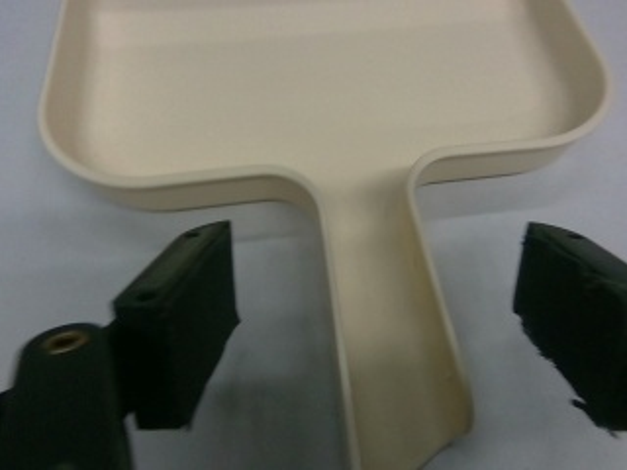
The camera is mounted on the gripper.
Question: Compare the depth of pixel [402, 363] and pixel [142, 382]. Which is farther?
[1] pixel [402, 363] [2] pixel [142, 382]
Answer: 1

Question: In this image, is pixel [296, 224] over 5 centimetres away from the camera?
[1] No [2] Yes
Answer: 2

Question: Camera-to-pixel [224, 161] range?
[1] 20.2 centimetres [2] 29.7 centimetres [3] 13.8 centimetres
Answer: 3

